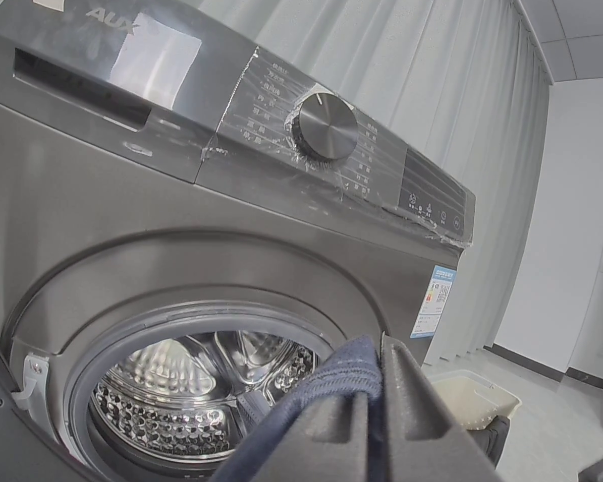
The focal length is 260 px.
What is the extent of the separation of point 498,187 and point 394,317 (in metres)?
1.63

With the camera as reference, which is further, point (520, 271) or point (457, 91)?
point (520, 271)

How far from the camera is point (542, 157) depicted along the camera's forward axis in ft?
5.63

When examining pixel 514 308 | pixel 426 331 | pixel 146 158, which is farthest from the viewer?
pixel 514 308

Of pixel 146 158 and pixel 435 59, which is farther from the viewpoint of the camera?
pixel 435 59

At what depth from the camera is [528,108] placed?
1.43 metres

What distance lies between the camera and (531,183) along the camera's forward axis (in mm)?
1654

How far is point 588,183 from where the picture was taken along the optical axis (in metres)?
1.34

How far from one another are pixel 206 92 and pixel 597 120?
310.1cm

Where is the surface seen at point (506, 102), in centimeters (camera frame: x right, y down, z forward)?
(135.4, -93.3, 124.9)

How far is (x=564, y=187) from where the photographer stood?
152.4 centimetres

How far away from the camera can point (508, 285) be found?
5.842ft

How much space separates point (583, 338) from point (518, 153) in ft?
5.54

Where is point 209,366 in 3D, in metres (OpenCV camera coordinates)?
(-0.205, 0.268, 0.550)

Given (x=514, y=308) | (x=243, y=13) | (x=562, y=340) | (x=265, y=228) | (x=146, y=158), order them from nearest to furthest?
(x=146, y=158), (x=265, y=228), (x=243, y=13), (x=562, y=340), (x=514, y=308)

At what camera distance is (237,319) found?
0.767 ft

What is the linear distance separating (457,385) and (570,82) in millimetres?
3131

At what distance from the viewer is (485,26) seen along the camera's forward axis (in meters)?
1.01

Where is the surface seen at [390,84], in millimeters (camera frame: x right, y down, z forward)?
(323, -604, 857)

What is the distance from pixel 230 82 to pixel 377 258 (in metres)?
0.22

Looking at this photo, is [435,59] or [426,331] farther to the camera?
[435,59]

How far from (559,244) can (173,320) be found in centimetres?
260.2

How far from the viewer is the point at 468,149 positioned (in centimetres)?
114.2
